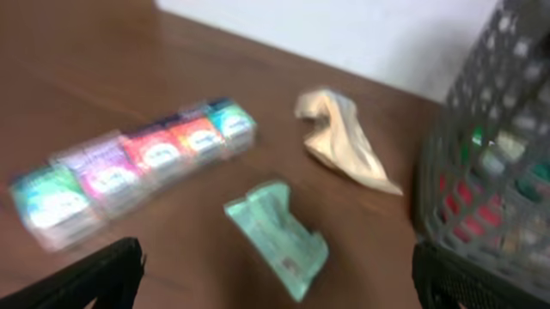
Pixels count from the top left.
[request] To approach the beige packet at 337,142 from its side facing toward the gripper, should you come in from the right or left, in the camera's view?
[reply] Left.
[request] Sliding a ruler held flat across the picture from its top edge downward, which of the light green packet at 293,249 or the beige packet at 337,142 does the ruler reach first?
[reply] The beige packet.
